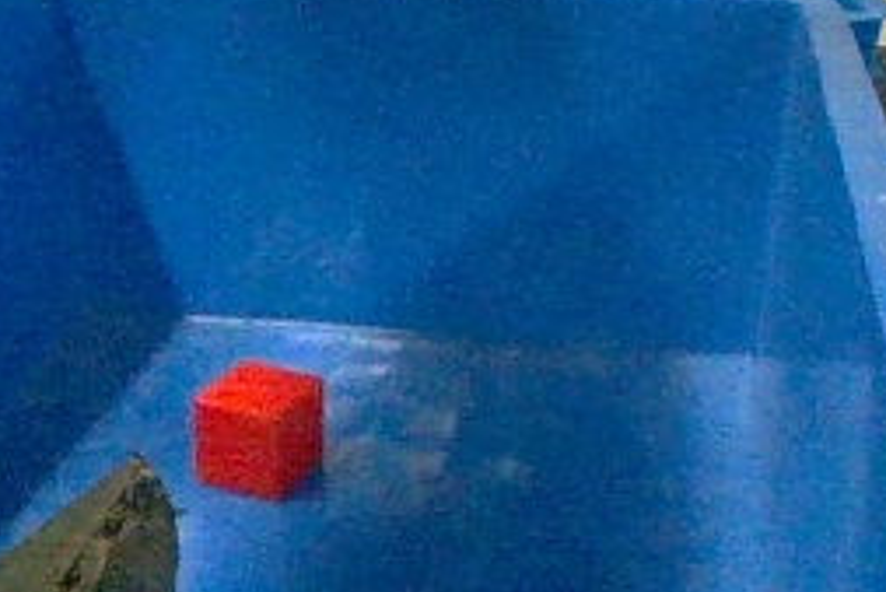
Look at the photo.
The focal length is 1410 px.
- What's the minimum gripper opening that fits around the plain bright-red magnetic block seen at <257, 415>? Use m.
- 0.046 m.
